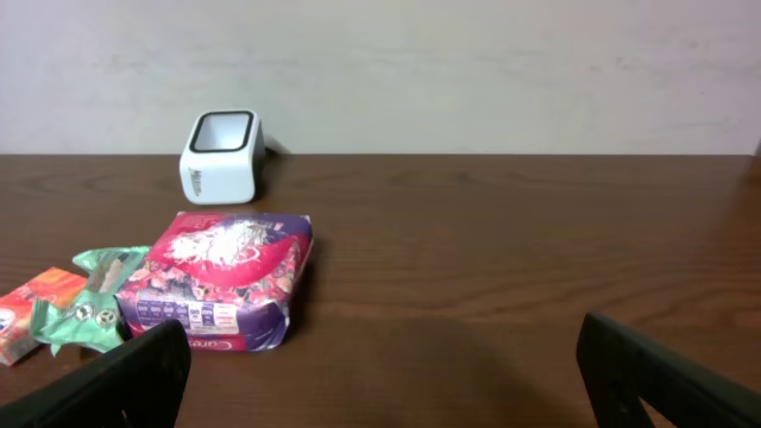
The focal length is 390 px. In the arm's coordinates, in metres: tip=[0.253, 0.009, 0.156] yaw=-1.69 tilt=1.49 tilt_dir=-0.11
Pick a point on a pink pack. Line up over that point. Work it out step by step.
Pink pack: pixel (212, 279)
Where the gripper would land: below the picture
Gap right in the picture ~ -0.124 m
Gap up in the picture ~ 0.150 m
Picture right, in the arm's axes = (cos(yaw), sin(yaw)) = (cos(-1.69), sin(-1.69)) = (-0.119, -0.993)
Picture up, in the arm's axes = (-sin(yaw), cos(yaw)) = (0.993, -0.119)
Move = gap right * picture right + gap up * picture up = -0.124 * (-0.119, -0.993) + 0.150 * (0.993, -0.119) = (0.164, 0.105) m
Goal = tip + move = (0.253, 0.009) + (0.164, 0.105) = (0.417, 0.114) m
Distance to move = sqrt(0.164**2 + 0.105**2) = 0.195 m
Lined up already (within 0.02 m)? 0.195 >= 0.02, so no
